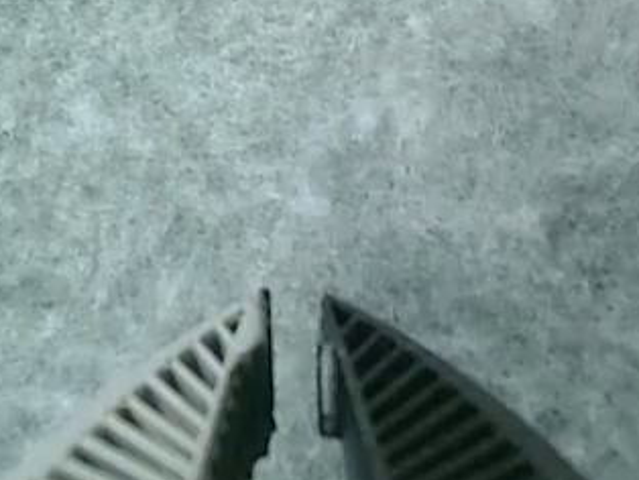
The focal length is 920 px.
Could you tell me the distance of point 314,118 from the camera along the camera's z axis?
0.561 feet

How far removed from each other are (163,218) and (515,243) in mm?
63

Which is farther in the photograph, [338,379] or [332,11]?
[332,11]

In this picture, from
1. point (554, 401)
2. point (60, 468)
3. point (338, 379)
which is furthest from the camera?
point (554, 401)

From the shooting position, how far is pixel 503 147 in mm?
167

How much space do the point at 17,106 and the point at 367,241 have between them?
0.07 metres

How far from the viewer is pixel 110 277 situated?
0.16m

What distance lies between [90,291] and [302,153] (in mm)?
44

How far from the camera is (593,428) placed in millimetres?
152

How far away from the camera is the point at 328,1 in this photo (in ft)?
0.58

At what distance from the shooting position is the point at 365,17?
177 mm

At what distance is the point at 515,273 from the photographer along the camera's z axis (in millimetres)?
160

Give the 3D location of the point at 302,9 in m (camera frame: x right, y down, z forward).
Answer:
(-0.003, -0.045, 0.178)

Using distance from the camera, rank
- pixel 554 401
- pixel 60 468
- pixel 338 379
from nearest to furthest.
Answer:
1. pixel 60 468
2. pixel 338 379
3. pixel 554 401

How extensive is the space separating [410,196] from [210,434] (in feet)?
0.26

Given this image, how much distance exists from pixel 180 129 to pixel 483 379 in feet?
0.23

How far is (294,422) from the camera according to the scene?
0.15m

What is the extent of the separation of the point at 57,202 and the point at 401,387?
85 millimetres

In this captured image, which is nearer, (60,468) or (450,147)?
(60,468)

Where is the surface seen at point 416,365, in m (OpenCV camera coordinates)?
(0.012, 0.015, 0.113)

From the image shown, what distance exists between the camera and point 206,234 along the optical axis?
16.5 centimetres

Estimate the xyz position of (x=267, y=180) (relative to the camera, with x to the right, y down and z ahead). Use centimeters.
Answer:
(-0.9, -1.1, 16.8)

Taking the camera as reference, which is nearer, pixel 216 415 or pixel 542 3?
pixel 216 415
